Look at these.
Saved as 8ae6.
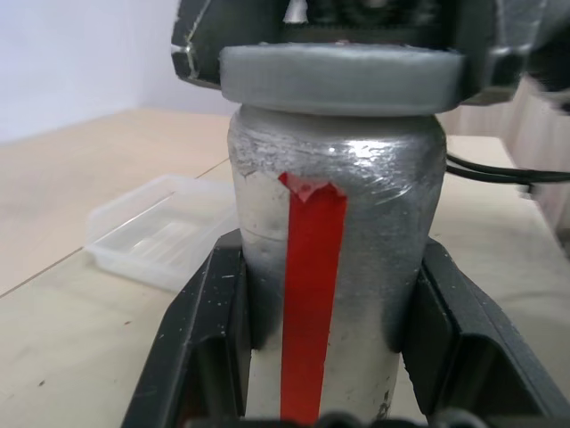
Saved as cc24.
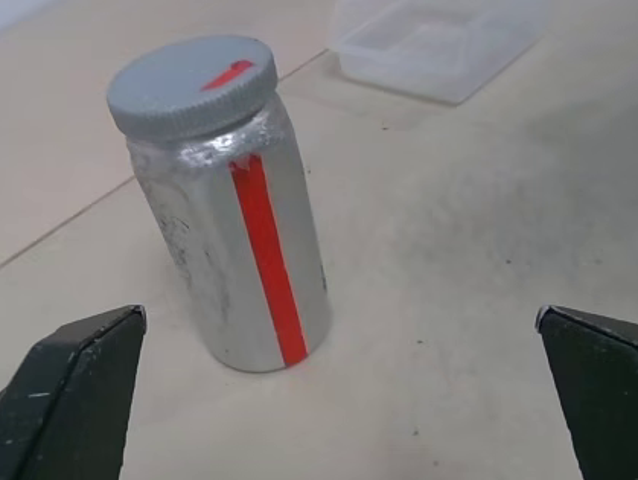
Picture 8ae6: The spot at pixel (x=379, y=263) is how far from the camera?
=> 0.06 meters.
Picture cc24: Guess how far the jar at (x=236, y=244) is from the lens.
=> 0.18 meters.
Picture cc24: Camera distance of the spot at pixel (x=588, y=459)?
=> 0.09 meters.
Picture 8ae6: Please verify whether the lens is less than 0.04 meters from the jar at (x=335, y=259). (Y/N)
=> N.
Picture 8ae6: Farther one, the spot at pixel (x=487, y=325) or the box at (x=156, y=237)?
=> The box at (x=156, y=237).
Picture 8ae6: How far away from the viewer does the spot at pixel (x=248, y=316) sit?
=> 0.08 meters.
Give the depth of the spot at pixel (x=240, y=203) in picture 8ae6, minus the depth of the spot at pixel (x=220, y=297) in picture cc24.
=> -0.13 meters.
